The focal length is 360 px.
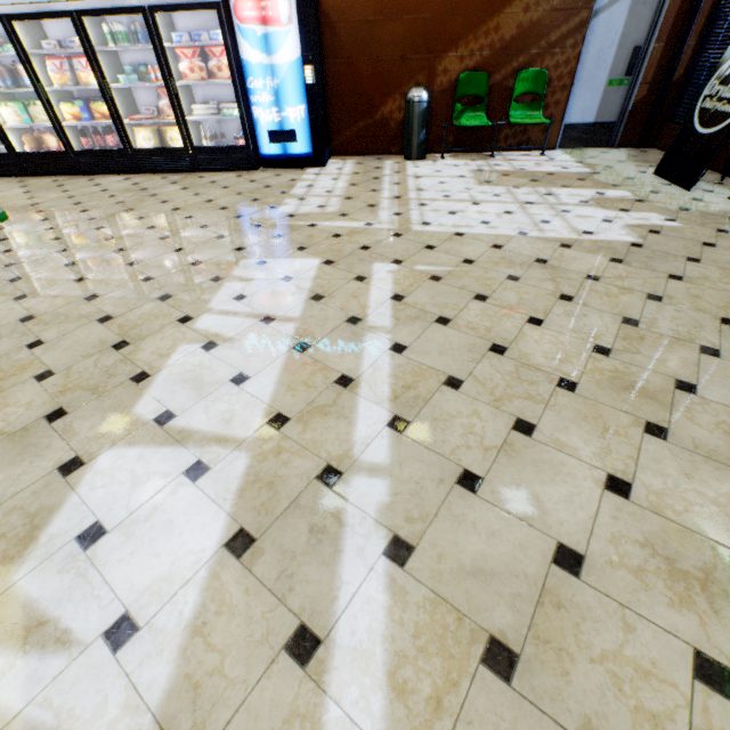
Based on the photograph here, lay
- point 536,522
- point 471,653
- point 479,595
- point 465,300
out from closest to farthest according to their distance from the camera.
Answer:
1. point 471,653
2. point 479,595
3. point 536,522
4. point 465,300

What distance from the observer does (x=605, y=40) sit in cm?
546

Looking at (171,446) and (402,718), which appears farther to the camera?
(171,446)

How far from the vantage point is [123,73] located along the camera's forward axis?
5793mm

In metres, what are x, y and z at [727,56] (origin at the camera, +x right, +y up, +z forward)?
(4.15, 3.54, 4.18)

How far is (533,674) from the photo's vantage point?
1112mm

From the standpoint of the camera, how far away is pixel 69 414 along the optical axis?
2.01m

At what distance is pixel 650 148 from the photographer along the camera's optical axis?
6180mm

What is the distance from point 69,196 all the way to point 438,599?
689cm

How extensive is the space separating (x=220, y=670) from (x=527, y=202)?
16.2ft

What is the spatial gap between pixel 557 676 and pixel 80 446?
7.25 ft

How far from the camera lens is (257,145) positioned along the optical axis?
6.04 m

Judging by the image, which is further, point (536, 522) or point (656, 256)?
point (656, 256)

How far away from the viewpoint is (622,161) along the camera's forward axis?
5.63 meters

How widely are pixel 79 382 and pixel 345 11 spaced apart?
635cm

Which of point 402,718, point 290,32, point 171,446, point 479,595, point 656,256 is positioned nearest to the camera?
point 402,718

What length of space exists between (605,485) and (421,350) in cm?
117

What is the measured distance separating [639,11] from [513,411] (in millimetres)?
7029

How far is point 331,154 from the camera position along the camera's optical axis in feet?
21.7

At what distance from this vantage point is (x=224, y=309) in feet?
9.12

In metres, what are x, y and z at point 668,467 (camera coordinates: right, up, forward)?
(1.36, -0.46, 1.63)

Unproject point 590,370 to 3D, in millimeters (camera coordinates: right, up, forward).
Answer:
(1309, -30, 2121)

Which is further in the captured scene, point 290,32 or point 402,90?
point 402,90
